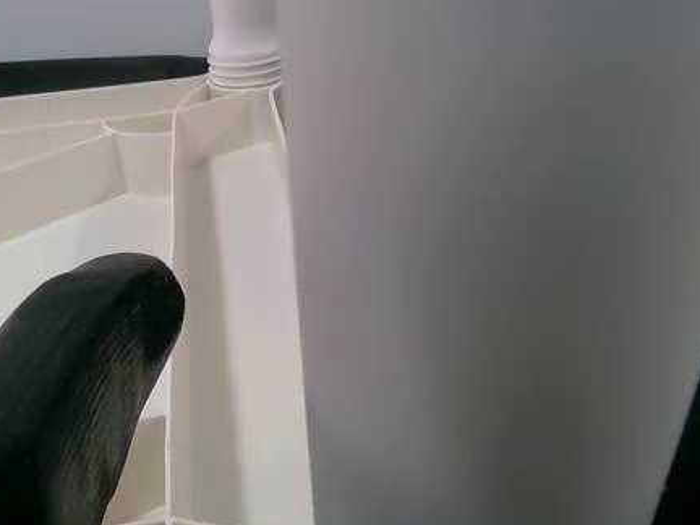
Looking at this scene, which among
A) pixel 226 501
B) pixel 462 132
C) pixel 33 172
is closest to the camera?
pixel 462 132

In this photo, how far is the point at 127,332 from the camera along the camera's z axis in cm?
7.6

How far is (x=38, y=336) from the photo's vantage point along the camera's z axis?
6.6cm

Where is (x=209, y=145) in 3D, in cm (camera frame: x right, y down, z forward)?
(-6.5, -5.5, 29.9)

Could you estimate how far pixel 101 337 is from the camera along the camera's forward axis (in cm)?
7.0

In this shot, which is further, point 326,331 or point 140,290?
point 140,290

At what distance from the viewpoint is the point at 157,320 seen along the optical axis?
0.282ft

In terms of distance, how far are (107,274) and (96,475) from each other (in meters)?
0.025

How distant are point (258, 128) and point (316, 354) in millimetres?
251

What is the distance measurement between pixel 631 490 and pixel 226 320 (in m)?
0.166

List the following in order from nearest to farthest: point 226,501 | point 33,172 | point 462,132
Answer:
1. point 462,132
2. point 226,501
3. point 33,172

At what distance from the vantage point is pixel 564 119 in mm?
44

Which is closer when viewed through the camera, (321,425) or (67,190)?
(321,425)

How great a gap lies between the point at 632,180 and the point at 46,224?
28.0 centimetres

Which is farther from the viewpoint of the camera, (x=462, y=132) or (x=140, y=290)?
(x=140, y=290)

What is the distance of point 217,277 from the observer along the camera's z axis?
0.237m

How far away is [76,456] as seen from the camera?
63 millimetres

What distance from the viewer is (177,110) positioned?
11.45 inches

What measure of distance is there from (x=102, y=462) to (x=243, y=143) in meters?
0.249

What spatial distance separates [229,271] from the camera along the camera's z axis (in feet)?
0.783

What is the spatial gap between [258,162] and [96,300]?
0.226m

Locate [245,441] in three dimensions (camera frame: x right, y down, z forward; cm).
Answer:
(-2.7, 4.6, 16.9)

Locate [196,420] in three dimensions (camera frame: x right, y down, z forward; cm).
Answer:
(-4.2, 4.3, 17.9)
